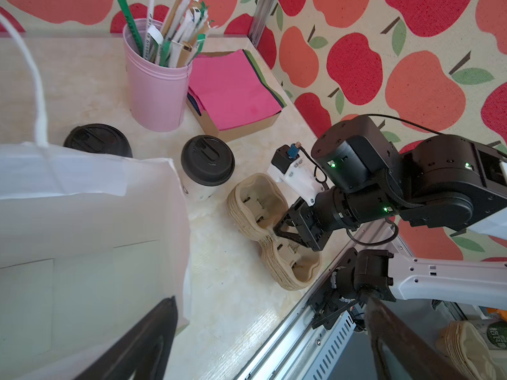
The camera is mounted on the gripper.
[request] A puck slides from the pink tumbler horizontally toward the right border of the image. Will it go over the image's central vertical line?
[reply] Yes
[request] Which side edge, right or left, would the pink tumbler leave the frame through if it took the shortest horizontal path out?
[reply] Left
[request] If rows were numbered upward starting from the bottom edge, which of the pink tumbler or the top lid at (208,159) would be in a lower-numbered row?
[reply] The top lid
